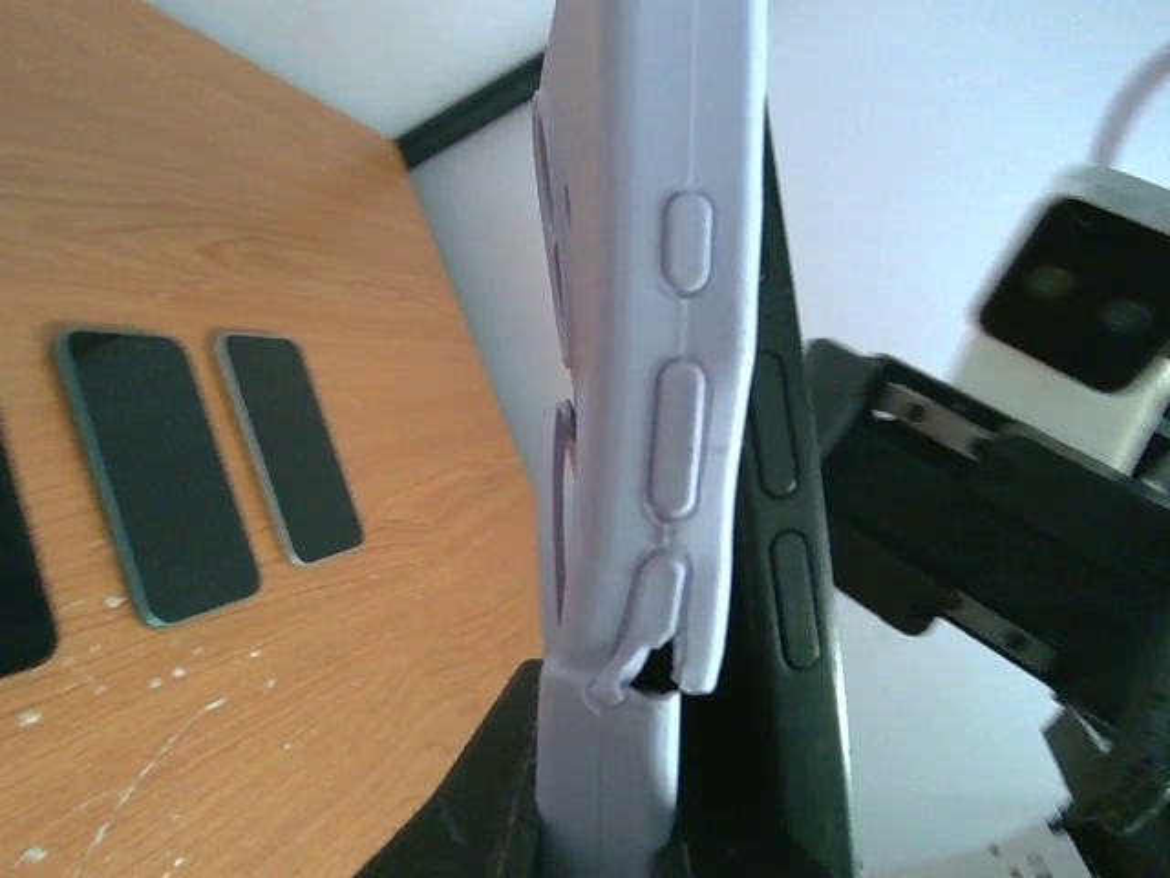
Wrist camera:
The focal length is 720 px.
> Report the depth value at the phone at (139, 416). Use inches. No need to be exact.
14 inches
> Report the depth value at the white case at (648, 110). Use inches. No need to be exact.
2 inches
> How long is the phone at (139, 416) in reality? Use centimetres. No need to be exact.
14 centimetres
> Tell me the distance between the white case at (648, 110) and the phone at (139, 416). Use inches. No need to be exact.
15 inches
